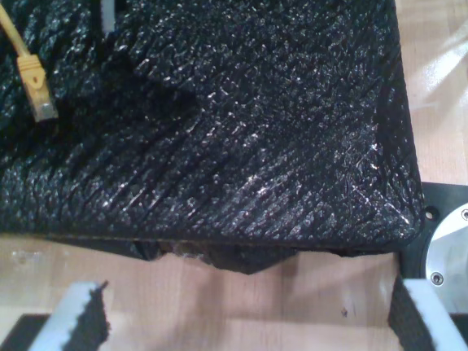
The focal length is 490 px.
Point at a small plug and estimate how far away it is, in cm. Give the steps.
Pixel: (31, 70)
Opposite edges: (27, 56), (46, 119)
Span in pixels = √((46 - 27)² + (119 - 56)²) = 66 px
Physical span ≈ 3.4 cm
Depth = focal length · physical span / span in pixels = 490 · 3.4 / 66 = 25.2 cm
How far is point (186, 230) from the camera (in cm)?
25.3
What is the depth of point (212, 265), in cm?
33.7
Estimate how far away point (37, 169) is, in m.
0.256
